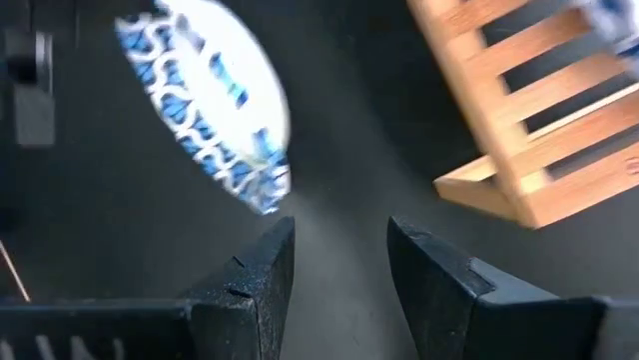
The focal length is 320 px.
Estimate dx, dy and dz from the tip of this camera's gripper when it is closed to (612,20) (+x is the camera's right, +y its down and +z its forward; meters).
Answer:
(0.099, -0.077, 0.010)

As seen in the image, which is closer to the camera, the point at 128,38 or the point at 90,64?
the point at 128,38

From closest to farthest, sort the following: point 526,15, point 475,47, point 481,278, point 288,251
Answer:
point 481,278 < point 288,251 < point 475,47 < point 526,15

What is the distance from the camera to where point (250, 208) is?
1.149 feet

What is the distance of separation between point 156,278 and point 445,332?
36.4cm

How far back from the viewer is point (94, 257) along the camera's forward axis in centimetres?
36.3

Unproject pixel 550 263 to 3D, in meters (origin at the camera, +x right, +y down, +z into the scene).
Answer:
(0.242, 0.088, 0.335)

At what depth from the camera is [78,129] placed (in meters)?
0.36

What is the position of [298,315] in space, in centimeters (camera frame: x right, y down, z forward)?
(-2.3, 14.8, 35.2)

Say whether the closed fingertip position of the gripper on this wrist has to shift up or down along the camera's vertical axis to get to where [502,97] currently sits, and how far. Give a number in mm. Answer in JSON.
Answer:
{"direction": "up", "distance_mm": 62}

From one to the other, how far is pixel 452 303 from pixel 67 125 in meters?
0.43

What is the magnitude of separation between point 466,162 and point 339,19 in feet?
0.66

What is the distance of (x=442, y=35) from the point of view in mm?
171

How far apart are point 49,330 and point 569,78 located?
0.22 m

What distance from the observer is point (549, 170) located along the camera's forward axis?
0.568ft

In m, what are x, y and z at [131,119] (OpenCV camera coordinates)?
(-0.207, -0.066, 0.355)

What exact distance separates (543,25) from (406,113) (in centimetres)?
17.5

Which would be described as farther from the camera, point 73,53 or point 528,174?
point 73,53

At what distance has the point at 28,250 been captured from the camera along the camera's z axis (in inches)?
14.45

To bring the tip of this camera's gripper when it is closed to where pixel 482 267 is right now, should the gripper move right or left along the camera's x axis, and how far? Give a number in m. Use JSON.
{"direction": "right", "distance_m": 0.026}

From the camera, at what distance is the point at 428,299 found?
7.8 cm

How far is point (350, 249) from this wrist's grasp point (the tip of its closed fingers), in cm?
24.5

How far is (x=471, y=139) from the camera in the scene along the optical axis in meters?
0.34

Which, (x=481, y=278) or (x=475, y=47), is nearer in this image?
(x=481, y=278)

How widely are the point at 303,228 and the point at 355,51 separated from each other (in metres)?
0.20

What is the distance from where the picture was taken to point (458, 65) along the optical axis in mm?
171

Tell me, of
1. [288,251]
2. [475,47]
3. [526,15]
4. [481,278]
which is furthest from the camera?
[526,15]
